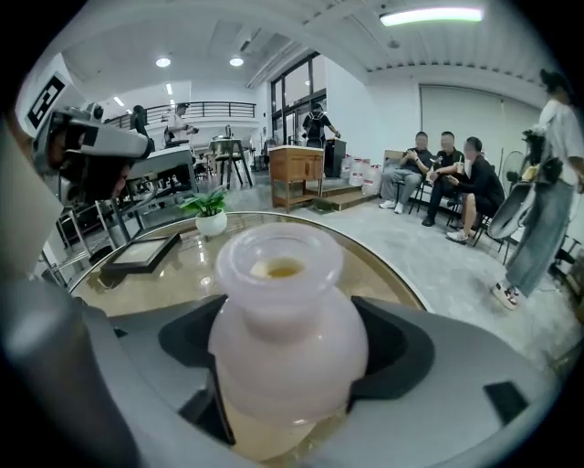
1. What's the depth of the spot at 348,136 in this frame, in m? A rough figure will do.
2.99 m
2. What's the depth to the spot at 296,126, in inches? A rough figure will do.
176 in
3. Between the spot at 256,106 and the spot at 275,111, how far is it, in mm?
1320 mm
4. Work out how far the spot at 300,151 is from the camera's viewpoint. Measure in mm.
1373 mm
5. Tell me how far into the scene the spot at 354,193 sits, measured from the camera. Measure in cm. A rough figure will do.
229 cm
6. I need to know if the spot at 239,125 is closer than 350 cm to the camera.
No
